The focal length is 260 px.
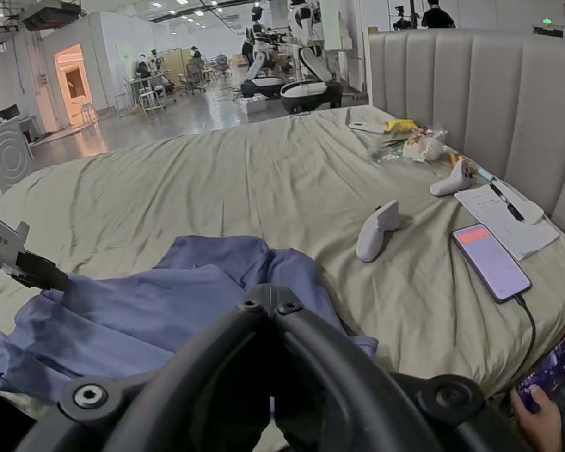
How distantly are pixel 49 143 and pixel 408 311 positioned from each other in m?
7.062

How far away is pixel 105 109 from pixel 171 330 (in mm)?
7707

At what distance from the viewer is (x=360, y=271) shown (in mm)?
388

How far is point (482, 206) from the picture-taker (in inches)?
17.26

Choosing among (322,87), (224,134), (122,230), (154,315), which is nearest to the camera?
(154,315)

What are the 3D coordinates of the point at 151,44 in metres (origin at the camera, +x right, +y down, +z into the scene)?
(-3.750, -4.991, 5.551)

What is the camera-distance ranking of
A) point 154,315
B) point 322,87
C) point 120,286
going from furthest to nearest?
point 322,87
point 120,286
point 154,315

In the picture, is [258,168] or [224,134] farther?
[224,134]

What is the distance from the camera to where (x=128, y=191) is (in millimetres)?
685

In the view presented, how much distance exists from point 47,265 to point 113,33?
7917 millimetres

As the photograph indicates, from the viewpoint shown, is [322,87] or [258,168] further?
[322,87]

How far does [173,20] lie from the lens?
5.360m

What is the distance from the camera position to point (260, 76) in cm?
380.5

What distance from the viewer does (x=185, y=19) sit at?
539.2cm

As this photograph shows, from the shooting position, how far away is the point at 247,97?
371.7 centimetres

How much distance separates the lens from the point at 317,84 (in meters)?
2.686

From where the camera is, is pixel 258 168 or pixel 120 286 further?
pixel 258 168

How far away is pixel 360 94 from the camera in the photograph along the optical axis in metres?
3.294

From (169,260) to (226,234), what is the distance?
120mm

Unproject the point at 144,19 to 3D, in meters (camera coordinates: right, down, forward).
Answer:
(-4.178, -5.961, 5.336)

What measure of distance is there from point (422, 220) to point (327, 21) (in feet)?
13.569

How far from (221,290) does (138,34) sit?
8495 mm

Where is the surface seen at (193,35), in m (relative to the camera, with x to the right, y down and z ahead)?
(-2.497, -5.205, 5.649)
